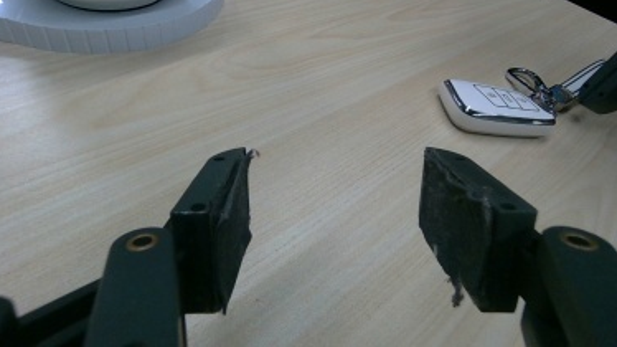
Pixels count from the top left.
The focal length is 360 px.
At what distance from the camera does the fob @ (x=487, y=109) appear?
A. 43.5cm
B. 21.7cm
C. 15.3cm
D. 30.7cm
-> B
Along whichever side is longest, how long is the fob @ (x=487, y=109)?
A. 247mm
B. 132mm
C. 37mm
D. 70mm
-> D
